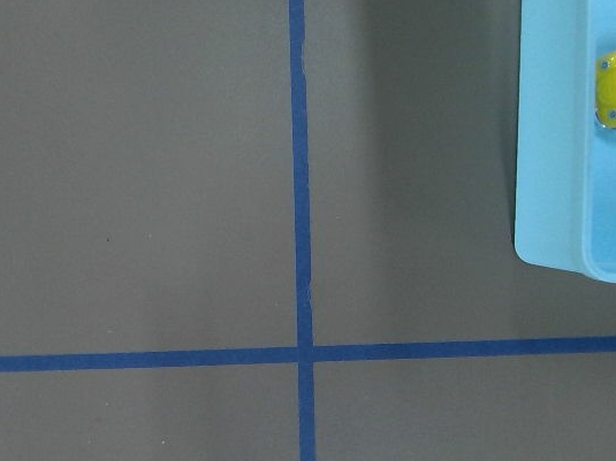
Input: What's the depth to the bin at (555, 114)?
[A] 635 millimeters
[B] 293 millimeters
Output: [B] 293 millimeters
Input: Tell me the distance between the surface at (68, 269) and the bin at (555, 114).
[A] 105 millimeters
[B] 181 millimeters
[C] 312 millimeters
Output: [C] 312 millimeters
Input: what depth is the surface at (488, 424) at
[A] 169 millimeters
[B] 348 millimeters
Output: [B] 348 millimeters
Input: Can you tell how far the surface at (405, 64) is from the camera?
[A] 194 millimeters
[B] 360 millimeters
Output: [B] 360 millimeters
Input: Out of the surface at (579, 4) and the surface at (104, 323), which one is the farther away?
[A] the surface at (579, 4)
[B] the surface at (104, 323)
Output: [B] the surface at (104, 323)
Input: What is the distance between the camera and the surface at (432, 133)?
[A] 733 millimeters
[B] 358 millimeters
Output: [B] 358 millimeters
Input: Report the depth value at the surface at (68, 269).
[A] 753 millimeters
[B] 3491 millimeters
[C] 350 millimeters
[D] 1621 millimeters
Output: [C] 350 millimeters
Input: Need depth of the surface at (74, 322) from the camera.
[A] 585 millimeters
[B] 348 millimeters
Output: [B] 348 millimeters
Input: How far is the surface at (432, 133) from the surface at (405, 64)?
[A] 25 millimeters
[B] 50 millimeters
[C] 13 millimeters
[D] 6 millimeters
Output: [B] 50 millimeters
